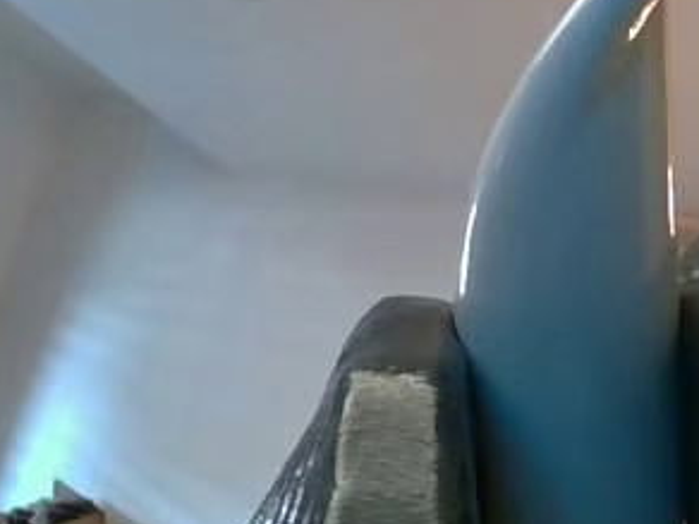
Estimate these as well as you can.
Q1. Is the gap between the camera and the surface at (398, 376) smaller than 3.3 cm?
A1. No.

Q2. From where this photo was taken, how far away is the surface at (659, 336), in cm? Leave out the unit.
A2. 7.7

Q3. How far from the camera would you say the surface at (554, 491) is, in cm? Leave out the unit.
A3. 8.0

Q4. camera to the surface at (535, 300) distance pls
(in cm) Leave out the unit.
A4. 7.8

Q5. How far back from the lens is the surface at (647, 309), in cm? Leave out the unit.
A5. 7.7

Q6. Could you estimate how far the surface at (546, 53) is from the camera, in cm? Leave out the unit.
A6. 8.3

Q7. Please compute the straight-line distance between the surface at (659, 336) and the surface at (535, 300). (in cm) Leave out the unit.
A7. 1.1

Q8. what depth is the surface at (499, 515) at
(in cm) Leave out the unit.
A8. 8.4

